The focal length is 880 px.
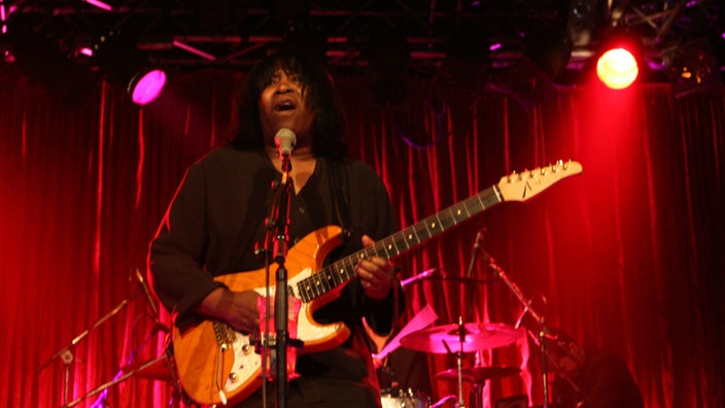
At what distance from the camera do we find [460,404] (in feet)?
21.4

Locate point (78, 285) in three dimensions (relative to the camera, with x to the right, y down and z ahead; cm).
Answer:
(-288, 83, 898)

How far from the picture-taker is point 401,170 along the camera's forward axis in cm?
943

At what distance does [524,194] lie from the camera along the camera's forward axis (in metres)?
3.56

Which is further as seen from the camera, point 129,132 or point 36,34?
point 129,132

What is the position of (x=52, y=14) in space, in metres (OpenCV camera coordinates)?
(-2.79, -1.70, 7.92)

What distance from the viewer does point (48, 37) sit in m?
7.86

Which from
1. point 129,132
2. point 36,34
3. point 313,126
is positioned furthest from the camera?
point 129,132

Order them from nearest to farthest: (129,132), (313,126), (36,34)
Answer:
(313,126)
(36,34)
(129,132)

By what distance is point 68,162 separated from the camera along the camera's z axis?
9.29 meters

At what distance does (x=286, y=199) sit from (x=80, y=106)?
605 cm

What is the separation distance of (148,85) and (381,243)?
5.27 metres

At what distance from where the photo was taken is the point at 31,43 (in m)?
7.77

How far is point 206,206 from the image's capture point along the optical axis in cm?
339

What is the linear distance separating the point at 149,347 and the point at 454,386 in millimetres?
3064

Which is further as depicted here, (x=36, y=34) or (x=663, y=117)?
(x=663, y=117)

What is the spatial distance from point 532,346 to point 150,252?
632 centimetres

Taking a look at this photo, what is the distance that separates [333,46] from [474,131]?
1.87 metres

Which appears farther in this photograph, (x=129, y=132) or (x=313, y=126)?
(x=129, y=132)

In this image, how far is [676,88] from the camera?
8414mm

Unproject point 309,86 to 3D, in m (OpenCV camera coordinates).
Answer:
(-0.23, -0.50, 3.78)

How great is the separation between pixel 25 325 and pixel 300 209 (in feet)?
21.0

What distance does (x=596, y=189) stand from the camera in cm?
953
